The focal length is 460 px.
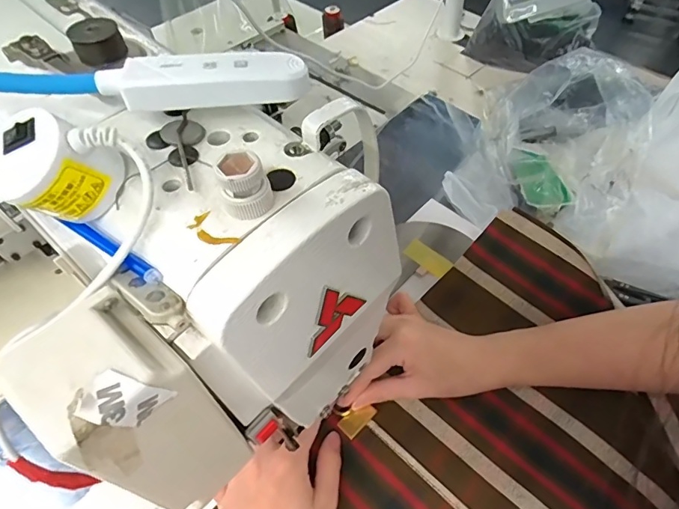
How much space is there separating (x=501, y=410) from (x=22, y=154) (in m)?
0.363

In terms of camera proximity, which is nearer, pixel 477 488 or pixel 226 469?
pixel 226 469

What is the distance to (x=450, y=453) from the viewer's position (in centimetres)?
36.1

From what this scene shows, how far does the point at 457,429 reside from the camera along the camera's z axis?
1.226 ft

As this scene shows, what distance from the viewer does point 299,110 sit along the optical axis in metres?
0.664

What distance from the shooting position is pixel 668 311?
0.336 meters

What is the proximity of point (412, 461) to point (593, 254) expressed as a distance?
27.3 centimetres

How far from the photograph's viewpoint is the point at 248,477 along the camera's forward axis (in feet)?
1.100

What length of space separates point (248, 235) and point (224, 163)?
28 millimetres

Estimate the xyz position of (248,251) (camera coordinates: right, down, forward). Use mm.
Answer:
(-33, -1, 175)

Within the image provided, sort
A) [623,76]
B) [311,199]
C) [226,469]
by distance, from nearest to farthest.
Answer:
1. [311,199]
2. [226,469]
3. [623,76]

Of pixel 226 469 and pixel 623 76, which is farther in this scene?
pixel 623 76

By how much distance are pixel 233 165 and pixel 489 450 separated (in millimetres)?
310

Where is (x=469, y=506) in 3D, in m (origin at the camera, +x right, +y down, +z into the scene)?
(0.096, 0.186, 0.334)

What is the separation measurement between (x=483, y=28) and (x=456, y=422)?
22.96 inches

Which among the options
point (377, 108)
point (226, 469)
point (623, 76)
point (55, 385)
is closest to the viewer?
point (55, 385)

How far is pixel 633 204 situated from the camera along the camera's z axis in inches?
18.11

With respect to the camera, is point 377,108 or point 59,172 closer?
point 59,172

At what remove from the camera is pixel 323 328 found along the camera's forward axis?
0.213 m

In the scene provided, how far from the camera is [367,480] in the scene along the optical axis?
1.173 feet

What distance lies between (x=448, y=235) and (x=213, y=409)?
360 millimetres

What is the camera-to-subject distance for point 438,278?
466 millimetres

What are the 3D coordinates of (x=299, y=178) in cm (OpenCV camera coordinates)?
(-1.6, -3.2, 19.5)
